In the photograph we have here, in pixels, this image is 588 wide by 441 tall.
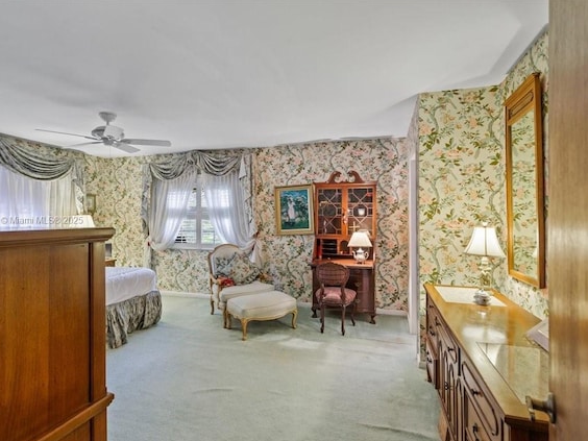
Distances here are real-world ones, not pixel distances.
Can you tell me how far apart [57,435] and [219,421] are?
1.71 metres

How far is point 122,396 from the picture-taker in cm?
240

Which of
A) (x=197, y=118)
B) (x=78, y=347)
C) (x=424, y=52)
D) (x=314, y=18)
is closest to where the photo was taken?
(x=78, y=347)

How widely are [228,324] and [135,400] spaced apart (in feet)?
5.13

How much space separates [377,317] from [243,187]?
9.02 ft

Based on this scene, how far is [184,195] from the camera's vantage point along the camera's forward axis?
5180 millimetres

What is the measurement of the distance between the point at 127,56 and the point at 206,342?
2.81m

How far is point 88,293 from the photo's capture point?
787 mm

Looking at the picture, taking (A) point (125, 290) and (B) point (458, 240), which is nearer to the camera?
(B) point (458, 240)

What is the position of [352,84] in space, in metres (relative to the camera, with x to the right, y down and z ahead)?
(0.49, -1.13, 2.61)

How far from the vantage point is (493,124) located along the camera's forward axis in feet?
8.76

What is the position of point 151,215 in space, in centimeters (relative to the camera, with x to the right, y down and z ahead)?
(-248, -9, 531)

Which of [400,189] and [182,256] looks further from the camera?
[182,256]

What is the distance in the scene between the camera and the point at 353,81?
8.33 feet

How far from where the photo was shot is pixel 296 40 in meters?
1.93

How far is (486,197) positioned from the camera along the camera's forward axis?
272 cm

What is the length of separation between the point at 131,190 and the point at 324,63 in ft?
14.9

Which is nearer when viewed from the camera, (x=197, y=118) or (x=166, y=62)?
(x=166, y=62)

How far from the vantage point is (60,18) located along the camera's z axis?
166 centimetres

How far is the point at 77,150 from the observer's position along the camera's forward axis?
16.3 feet

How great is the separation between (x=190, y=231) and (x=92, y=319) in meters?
4.69

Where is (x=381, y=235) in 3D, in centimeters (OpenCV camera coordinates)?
(121, 20, 439)

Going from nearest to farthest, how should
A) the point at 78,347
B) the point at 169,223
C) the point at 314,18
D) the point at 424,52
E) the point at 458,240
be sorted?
the point at 78,347 → the point at 314,18 → the point at 424,52 → the point at 458,240 → the point at 169,223
